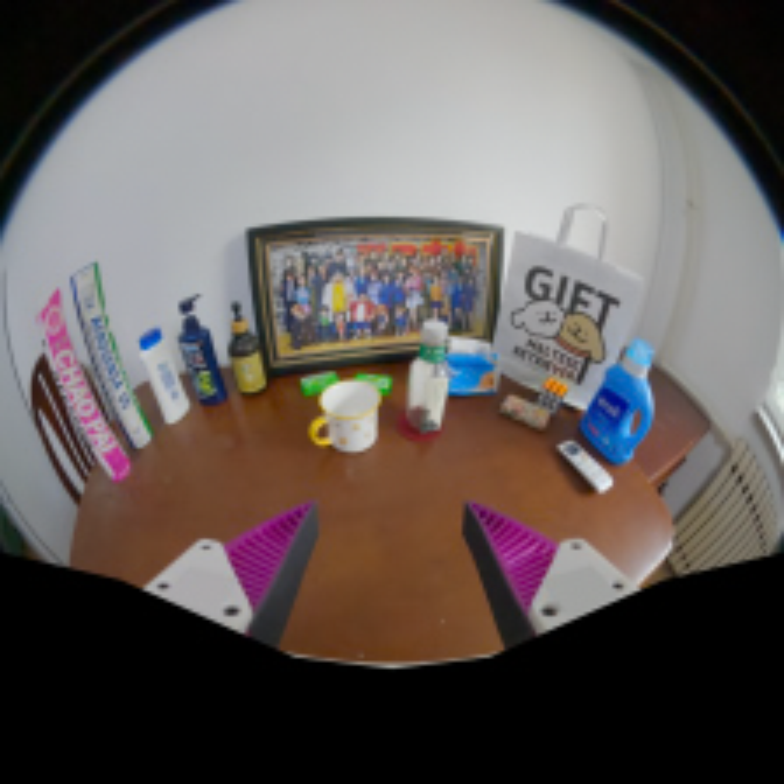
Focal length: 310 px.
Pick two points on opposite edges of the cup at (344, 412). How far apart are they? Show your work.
Actual span ~ 11.4 cm
Endpoints: (344, 383), (344, 449)
Span in the image = 449 - 383 = 66 px
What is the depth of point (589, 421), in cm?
53.1
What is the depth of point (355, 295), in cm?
65.5
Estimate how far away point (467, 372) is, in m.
0.635
